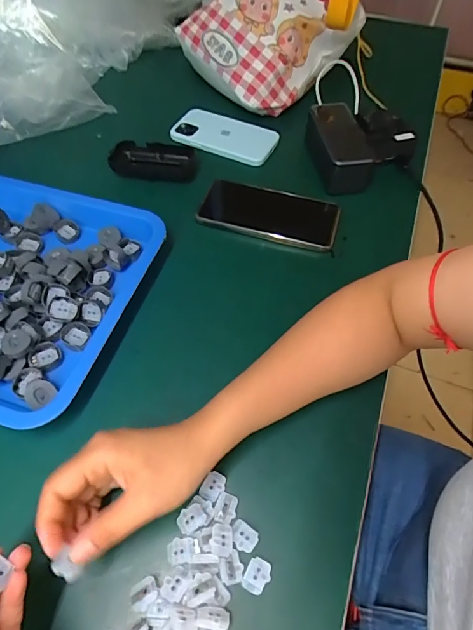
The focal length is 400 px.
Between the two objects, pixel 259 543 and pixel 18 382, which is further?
pixel 18 382

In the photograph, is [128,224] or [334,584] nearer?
[334,584]

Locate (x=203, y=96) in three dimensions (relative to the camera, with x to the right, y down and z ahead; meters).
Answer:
(-0.055, -0.369, 0.677)

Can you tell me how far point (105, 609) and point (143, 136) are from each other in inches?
25.77

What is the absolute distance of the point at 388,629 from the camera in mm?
349

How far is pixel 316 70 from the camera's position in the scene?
0.614m

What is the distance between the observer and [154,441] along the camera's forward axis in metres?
0.281

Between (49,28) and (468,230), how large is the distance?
145.9 centimetres

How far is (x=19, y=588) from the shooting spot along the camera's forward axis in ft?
0.787

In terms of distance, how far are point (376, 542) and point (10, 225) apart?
1.775ft

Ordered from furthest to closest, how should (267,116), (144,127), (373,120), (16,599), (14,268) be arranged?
(144,127), (267,116), (373,120), (14,268), (16,599)

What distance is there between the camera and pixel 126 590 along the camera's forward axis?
0.291 metres

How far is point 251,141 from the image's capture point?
21.97 inches

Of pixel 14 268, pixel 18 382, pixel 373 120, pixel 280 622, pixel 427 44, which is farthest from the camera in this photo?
pixel 427 44

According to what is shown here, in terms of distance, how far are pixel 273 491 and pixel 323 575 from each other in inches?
2.58

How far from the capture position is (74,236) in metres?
0.470

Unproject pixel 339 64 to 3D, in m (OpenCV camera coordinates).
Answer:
(0.144, -0.351, 0.560)

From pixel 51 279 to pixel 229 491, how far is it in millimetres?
272

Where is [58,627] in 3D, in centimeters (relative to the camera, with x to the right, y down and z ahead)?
(-12.5, 21.9, 28.1)

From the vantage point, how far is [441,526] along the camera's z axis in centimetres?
27.5

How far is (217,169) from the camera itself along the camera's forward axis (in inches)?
21.30

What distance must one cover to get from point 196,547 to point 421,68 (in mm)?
910

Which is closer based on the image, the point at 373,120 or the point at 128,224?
the point at 128,224
